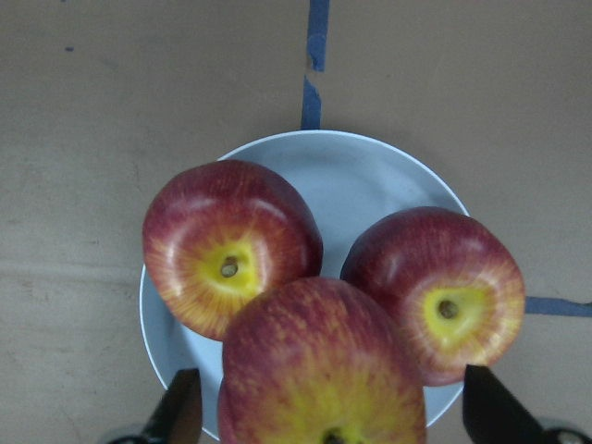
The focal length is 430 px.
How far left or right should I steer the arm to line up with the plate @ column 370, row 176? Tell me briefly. 2.5 cm right.
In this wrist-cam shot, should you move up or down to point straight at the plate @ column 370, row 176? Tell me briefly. I'd say up.
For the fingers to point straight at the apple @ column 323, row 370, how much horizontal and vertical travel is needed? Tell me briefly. About 0.5 cm left and 2.2 cm up.
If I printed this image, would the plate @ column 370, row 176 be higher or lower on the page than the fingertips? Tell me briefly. In the image, the plate @ column 370, row 176 appears higher than the fingertips.
